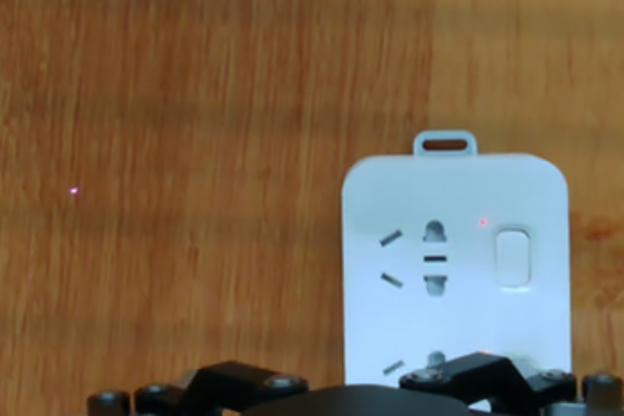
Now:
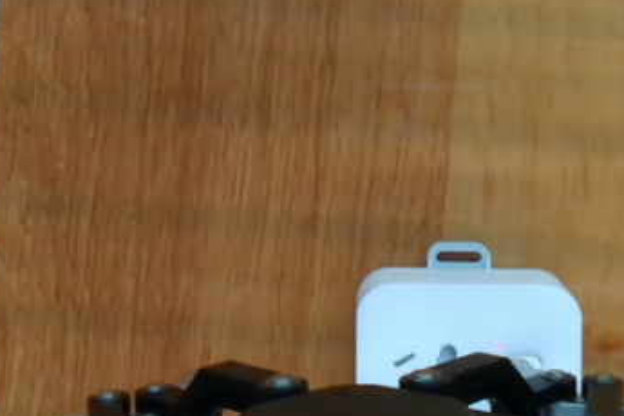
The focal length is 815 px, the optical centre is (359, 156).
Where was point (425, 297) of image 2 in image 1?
[412, 178]
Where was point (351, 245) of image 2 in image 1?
[337, 138]
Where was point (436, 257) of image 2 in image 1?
[422, 146]
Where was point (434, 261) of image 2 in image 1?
[421, 149]
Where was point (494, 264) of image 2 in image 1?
[480, 150]
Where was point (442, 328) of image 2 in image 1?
[429, 209]
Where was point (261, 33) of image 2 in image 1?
out of view
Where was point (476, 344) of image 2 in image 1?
[463, 221]
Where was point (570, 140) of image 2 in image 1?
[553, 25]
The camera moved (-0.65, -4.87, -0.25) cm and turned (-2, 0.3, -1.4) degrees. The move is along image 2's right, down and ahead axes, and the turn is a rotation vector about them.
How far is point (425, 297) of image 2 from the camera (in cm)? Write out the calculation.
In image 1: (412, 178)
Lens distortion: small
Corrected for the turn = (412, 178) rotated by (2, -0.3, 1.4) degrees = (407, 151)
Parallax in y = 151 - 297 = -146 px
Pixels from centre = 151 - 156 = -5 px
Depth = (focal length * move down - pixels from centre * move ahead) / parallax = (815 * (-4.87) - (-5) * (-0.25)) / (-146) = (-3969.05 - 1.25) / (-146) = -3970.3 / (-146) = 27.2 cm
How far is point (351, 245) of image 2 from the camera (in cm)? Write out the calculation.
In image 1: (337, 138)
Lens distortion: small
Corrected for the turn = (337, 138) rotated by (2, -0.3, 1.4) degrees = (333, 109)
Parallax in y = 109 - 245 = -136 px
Pixels from centre = 109 - 156 = -47 px
Depth = (focal length * move down - pixels from centre * move ahead) / parallax = (815 * (-4.87) - (-47) * (-0.25)) / (-136) = (-3969.05 - 11.75) / (-136) = -3980.8 / (-136) = 29.3 cm
